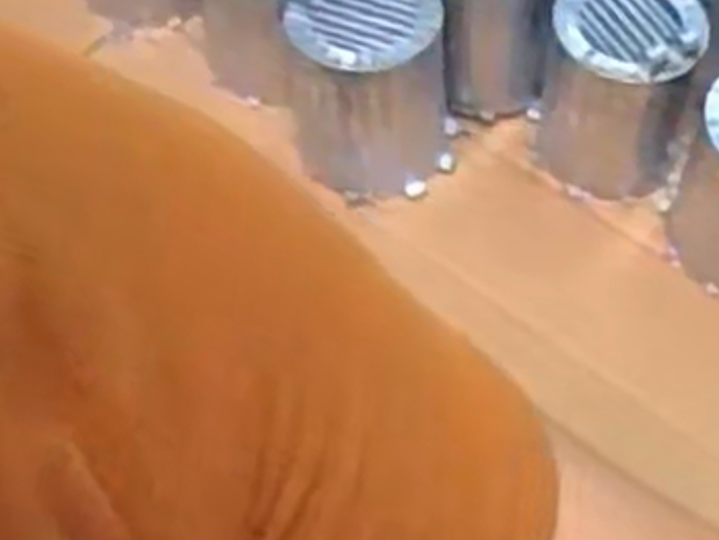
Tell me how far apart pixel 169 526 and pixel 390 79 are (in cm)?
56.4

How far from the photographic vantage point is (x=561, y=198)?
34.48 inches

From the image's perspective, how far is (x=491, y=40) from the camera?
87.4cm

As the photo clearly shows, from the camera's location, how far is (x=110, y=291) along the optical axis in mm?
244

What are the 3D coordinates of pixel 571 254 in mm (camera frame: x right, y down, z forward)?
(129, -9, 876)

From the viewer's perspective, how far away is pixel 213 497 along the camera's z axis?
0.847 feet

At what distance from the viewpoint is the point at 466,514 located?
282 mm

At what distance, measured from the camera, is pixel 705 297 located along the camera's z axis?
2.743 feet

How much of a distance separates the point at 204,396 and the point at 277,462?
0.063 ft

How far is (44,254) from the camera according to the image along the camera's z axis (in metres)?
0.237

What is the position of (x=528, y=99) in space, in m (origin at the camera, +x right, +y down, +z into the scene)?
(0.106, -0.106, 0.902)

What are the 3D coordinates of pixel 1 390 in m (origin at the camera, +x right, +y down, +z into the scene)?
(-0.054, 0.018, 0.232)

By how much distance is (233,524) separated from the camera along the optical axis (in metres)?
0.263

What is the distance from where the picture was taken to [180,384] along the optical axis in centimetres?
25.1
